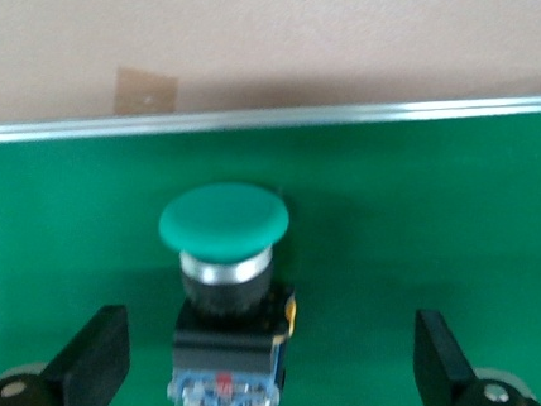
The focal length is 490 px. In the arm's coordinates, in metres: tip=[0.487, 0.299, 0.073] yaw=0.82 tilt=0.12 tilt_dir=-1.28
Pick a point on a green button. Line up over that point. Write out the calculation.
Green button: pixel (225, 307)
Going straight down, the gripper lands at: (275, 321)
Error right in the picture ≈ -0.014 m
Error up in the picture ≈ 0.012 m
Picture right, in the arm's axes = (cos(yaw), sin(yaw)) = (cos(0.82), sin(0.82)) = (0.682, 0.731)
Picture up, in the arm's axes = (-sin(yaw), cos(yaw)) = (-0.731, 0.682)
Move = error right × picture right + error up × picture up = -0.014 × (0.682, 0.731) + 0.012 × (-0.731, 0.682) = (-0.018, -0.002) m
New position = tip + move = (0.487, 0.299) + (-0.018, -0.002) = (0.469, 0.297) m
Distance to move = √((-0.018)² + (-0.002)²) = 0.018 m
Lined up before moving (within 0.02 m)? 0.018 < 0.02, so yes
